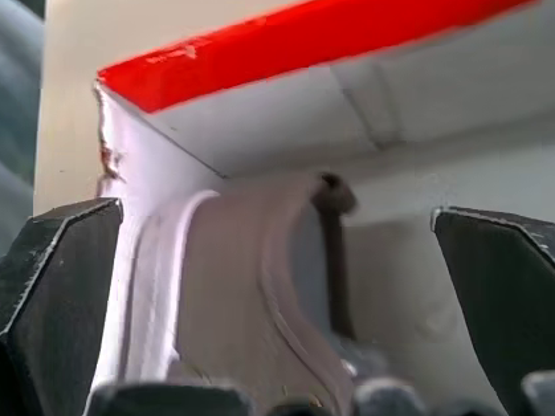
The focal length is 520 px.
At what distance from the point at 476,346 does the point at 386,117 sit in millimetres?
87

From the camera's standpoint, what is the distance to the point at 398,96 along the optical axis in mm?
150

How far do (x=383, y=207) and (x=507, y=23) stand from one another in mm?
70

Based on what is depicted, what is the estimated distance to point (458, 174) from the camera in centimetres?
17.0

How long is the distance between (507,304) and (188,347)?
0.078 m

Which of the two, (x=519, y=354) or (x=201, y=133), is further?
(x=201, y=133)

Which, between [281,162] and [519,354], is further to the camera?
[281,162]

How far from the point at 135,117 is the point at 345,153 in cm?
7.1

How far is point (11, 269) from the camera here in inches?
2.53

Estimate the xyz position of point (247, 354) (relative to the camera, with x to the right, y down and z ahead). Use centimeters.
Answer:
(-0.7, 3.5, 12.6)

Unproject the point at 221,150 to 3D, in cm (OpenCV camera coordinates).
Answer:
(-1.9, -1.9, 17.4)

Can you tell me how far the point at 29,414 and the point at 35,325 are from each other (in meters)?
0.011

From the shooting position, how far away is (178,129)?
161mm

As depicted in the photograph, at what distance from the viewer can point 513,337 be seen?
7.9 cm

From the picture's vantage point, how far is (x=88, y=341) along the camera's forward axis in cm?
7.9

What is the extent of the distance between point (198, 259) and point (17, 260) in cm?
7.4

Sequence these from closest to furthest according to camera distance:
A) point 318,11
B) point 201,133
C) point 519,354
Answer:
point 519,354
point 318,11
point 201,133

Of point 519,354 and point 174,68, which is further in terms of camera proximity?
point 174,68

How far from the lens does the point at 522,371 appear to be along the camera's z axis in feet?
0.249

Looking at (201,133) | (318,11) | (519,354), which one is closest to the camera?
(519,354)

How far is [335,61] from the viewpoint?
13.6cm

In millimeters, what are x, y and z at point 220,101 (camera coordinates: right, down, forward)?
(-17, -31, 150)

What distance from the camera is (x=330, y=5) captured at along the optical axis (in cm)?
11.8
